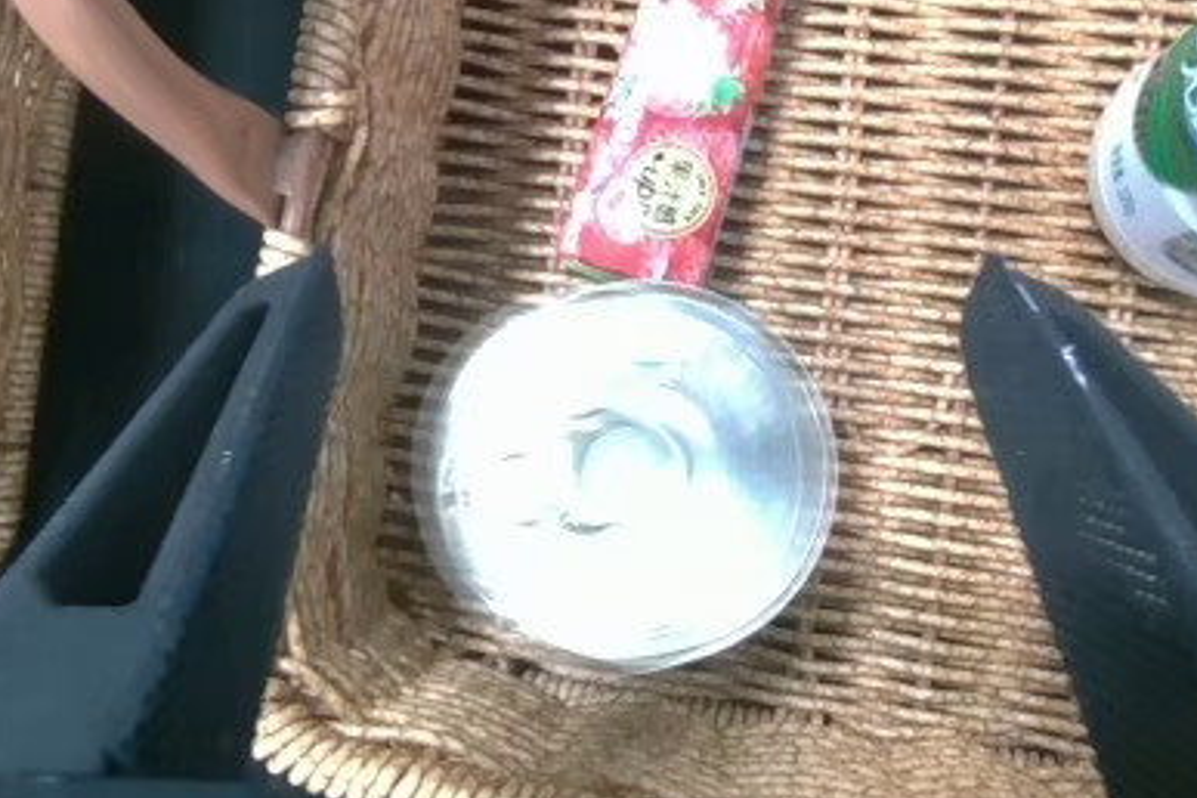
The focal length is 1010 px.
Q: Before the grasp: does the pull-tab tin fit within a 10cm grip aperture? Reply YES or NO.
A: YES
Q: The candy stick at (712, 26) is how far from the pull-tab tin at (629, 474), in centimeters?
A: approx. 9.2cm
Q: How far off is the pull-tab tin from whoever took this picture, in centimeters?
A: approx. 17.7cm
